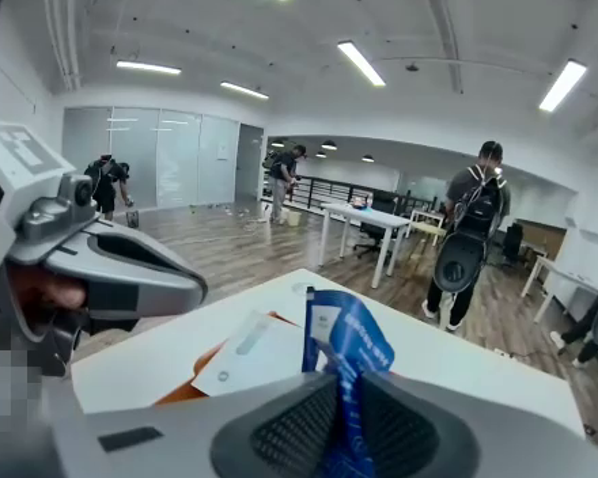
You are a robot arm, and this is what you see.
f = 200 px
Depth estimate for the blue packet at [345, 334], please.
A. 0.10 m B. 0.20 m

A.

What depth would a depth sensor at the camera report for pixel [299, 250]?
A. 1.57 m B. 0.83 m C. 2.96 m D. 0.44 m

C.

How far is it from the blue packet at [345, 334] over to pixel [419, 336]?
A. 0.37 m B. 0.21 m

A.

